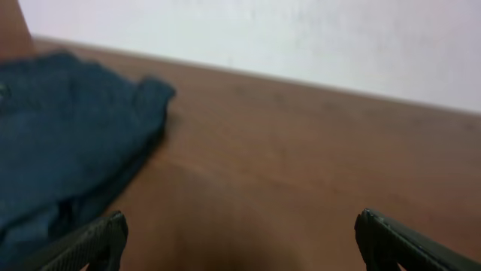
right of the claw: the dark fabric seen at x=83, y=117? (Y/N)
N
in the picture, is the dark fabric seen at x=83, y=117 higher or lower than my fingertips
higher
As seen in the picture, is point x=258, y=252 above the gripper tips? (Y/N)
N
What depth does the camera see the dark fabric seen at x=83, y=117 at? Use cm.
26.4 centimetres
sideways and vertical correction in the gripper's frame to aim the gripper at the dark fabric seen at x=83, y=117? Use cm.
left: 17.3 centimetres, down: 2.6 centimetres
